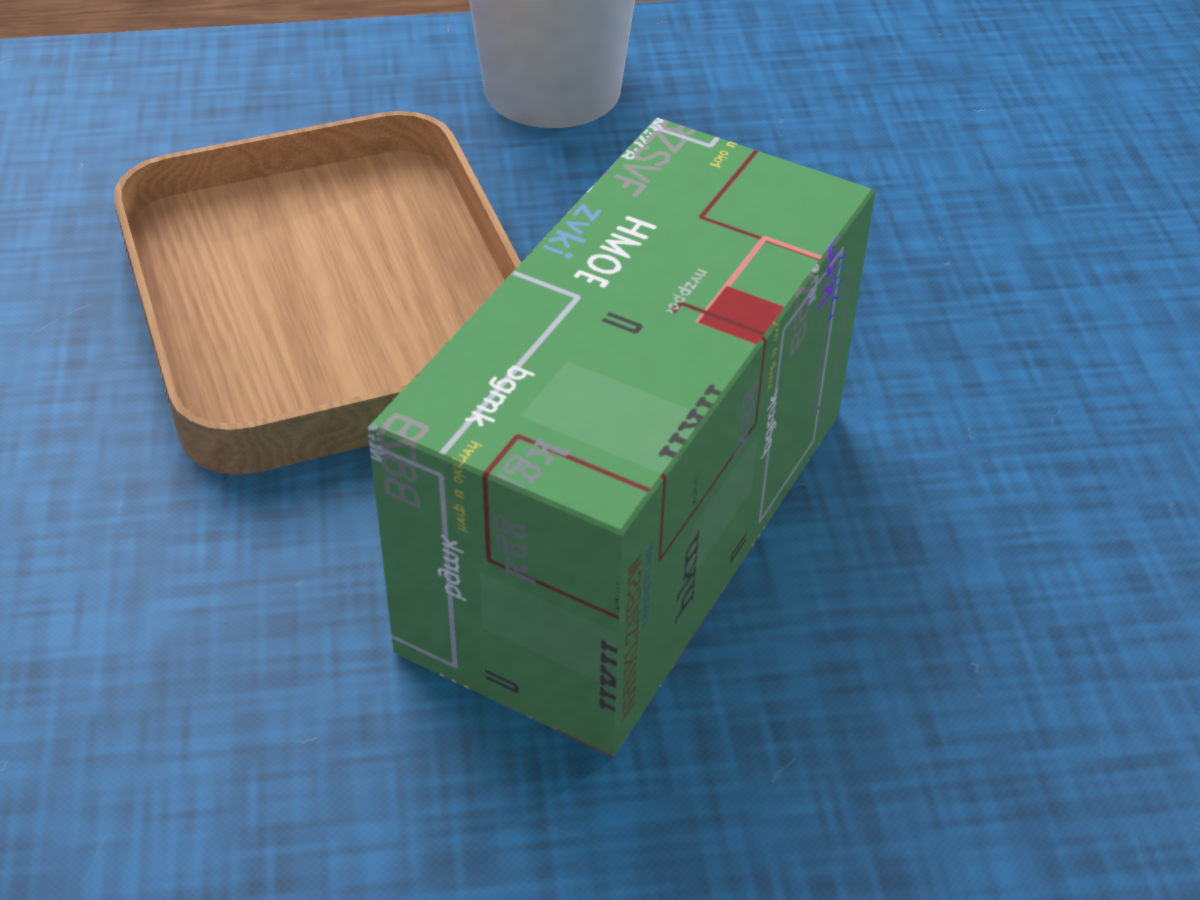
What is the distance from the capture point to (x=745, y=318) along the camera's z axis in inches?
14.85

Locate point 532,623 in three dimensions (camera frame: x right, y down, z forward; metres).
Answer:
(-0.015, 0.038, 0.369)

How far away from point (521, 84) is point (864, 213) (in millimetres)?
174

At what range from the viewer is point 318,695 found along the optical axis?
0.399 m

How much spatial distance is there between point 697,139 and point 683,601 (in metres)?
0.117

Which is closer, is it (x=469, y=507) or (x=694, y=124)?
(x=469, y=507)

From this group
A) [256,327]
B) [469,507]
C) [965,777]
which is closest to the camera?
[469,507]

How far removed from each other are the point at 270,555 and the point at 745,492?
0.121 m

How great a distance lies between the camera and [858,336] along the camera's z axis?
1.608ft

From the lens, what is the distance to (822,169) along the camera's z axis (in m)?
0.546

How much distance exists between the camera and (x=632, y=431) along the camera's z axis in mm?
352

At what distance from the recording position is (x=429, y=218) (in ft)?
1.706

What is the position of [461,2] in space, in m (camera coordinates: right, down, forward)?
(-0.189, -0.610, 2.323)

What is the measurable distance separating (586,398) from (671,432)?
20 millimetres

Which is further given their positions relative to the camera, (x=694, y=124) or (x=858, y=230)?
(x=694, y=124)

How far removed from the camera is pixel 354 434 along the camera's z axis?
45.2cm

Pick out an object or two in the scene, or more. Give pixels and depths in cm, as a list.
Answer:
- tray (305,279): 49.9 cm

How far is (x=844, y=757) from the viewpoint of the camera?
38.9cm
